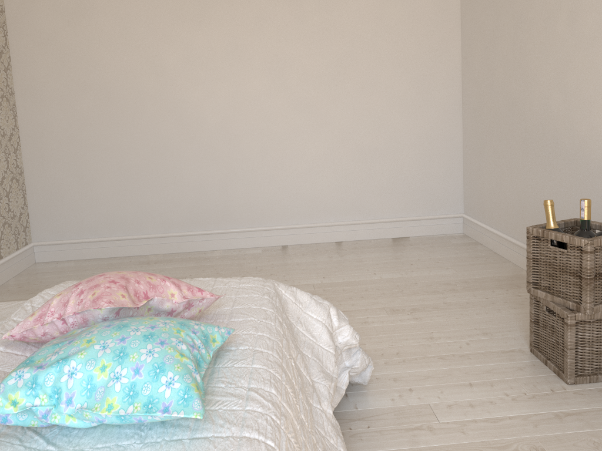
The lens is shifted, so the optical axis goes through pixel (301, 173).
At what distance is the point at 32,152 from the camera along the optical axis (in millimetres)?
3836

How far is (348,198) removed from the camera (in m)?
4.05

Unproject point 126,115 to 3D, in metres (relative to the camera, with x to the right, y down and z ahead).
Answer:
(-1.30, -0.43, 3.86)

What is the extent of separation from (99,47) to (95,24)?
168 mm

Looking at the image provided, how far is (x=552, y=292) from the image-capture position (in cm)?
196

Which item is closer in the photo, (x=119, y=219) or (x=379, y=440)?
(x=379, y=440)

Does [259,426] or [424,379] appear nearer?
[259,426]

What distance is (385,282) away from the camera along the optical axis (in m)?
3.07

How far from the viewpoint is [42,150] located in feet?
12.6

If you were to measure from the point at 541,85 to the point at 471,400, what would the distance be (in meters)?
1.82

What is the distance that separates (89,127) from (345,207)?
2.02 meters

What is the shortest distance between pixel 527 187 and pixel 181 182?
241 cm

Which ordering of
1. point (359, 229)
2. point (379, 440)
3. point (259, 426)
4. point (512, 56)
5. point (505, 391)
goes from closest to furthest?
point (259, 426) → point (379, 440) → point (505, 391) → point (512, 56) → point (359, 229)

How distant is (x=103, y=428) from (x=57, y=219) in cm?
334

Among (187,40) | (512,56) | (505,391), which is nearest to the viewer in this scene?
(505,391)

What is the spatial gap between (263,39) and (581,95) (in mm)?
2215

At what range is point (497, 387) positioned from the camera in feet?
6.16

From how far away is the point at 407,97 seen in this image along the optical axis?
399 cm

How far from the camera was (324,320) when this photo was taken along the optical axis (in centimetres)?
166

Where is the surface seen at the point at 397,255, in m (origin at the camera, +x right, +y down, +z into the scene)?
(0.67, 0.57, 3.62)

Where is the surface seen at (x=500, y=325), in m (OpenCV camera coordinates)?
(0.92, 0.70, 2.39)

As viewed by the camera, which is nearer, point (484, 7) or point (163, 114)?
point (484, 7)

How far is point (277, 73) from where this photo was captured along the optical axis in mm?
3900
